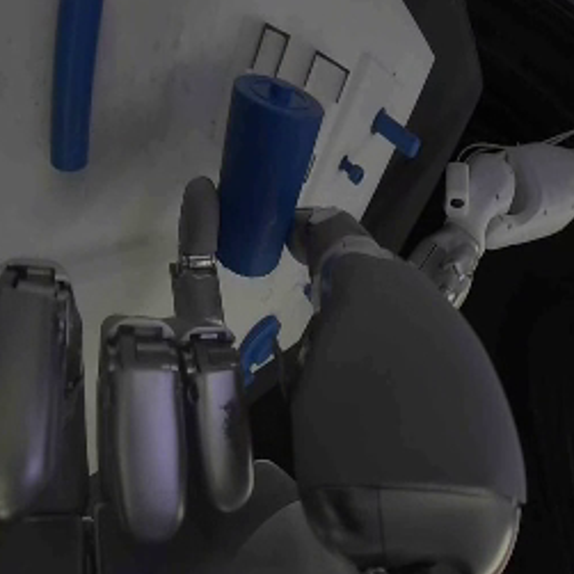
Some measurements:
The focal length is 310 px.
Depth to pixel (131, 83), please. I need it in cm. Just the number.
10.2

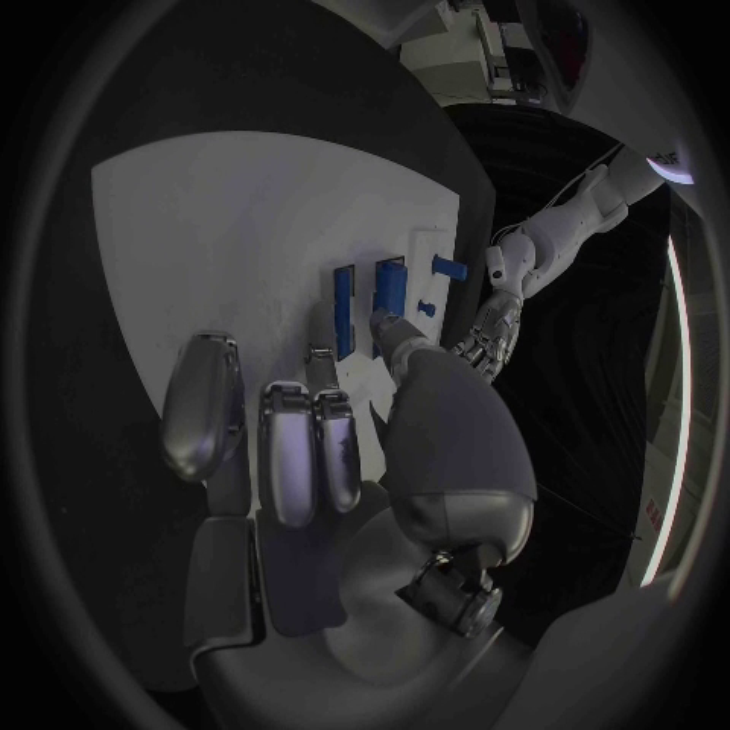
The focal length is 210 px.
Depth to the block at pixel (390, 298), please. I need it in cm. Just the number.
15.1

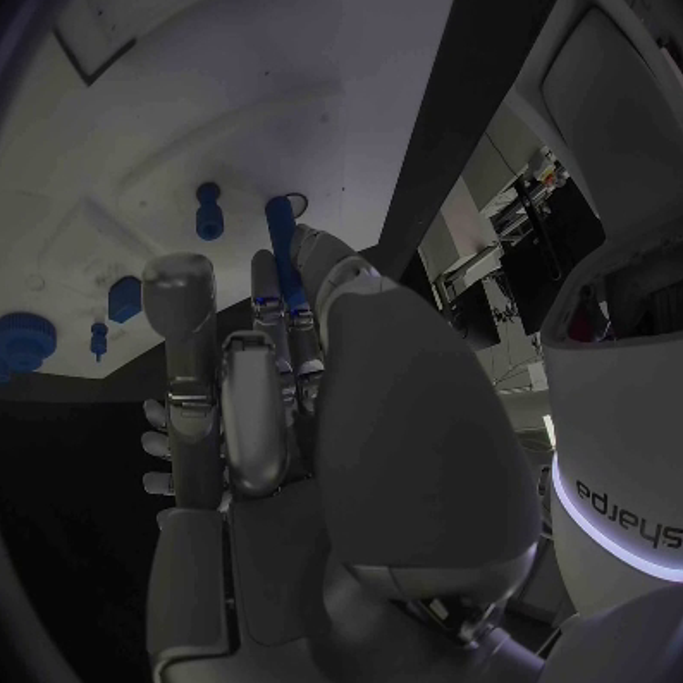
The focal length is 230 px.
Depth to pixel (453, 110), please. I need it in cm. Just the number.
10.9

